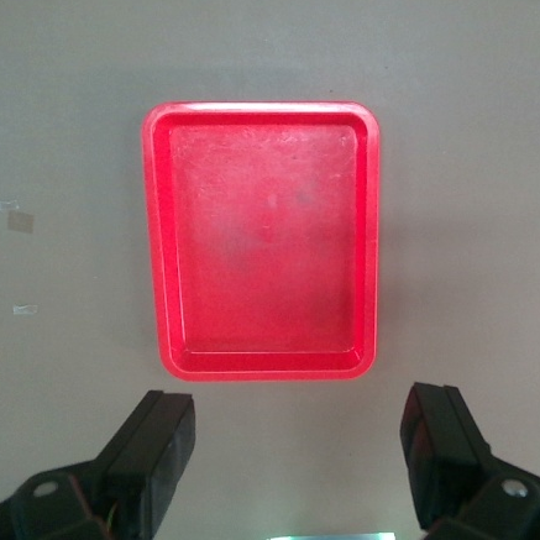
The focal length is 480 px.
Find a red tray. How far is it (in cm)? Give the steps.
Pixel: (262, 242)
Edges: (260, 103), (260, 379)
Apparent size = 379 − 103 = 276 px
Physical size ≈ 33.1 cm
Distance from the camera = focal length × physical size / apparent size = 480 × 33.1 / 276 = 57.6 cm
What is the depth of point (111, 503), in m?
0.15
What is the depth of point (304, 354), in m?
0.61
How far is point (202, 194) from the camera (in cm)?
57.0
